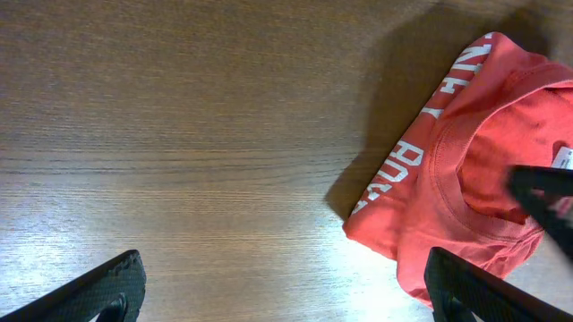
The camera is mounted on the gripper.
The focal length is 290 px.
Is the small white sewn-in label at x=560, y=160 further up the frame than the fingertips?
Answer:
Yes.
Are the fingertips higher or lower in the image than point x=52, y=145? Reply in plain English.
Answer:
In the image, the fingertips appear lower than point x=52, y=145.
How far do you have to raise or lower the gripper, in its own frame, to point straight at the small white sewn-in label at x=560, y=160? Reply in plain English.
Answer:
Shift 1.5 in down.
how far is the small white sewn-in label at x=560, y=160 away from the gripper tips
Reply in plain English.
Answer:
About 11.5 in.
